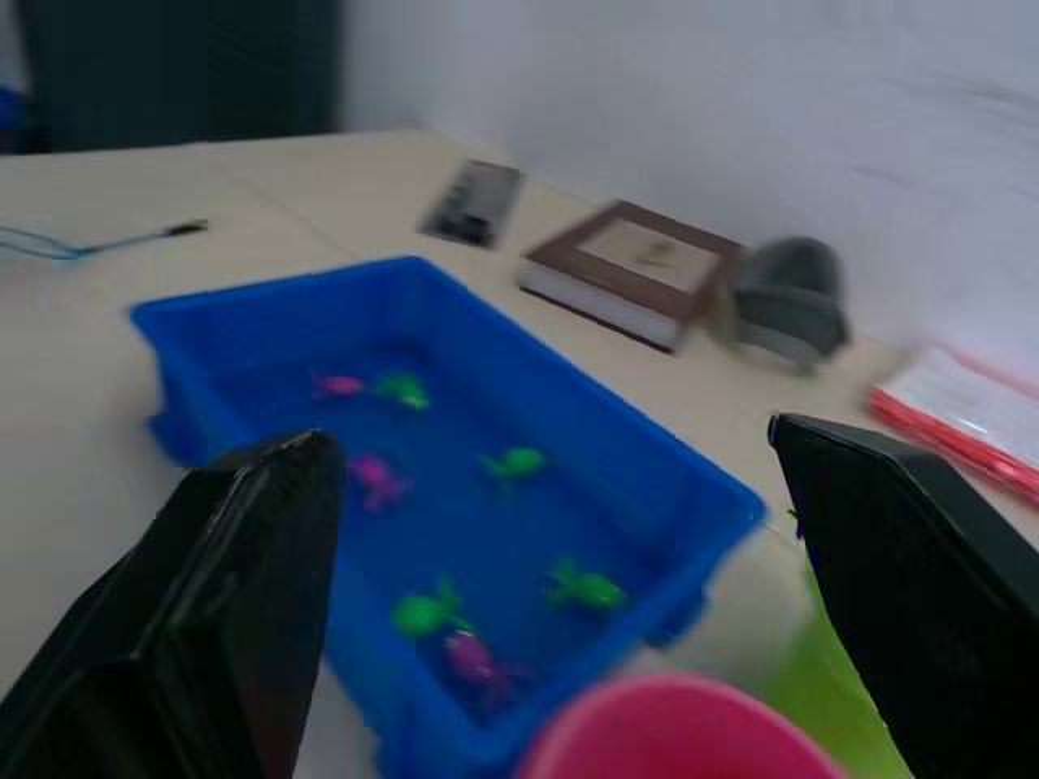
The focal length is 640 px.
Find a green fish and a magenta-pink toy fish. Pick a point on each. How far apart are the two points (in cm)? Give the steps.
Green fish: at (593, 591), depth ~ 30.8 cm
Magenta-pink toy fish: at (380, 486), depth ~ 33.9 cm
Gap in the image plane ~ 11.9 cm
Depth gap = 33.9 - 30.8 = 3.1 cm
Total distance = sqrt(gap in the image plane**2 + depth gap**2) = sqrt(11.9**2 + 3.1**2) = 12.3 cm
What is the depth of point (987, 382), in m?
0.573
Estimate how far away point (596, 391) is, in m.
0.355
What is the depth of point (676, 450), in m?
0.328
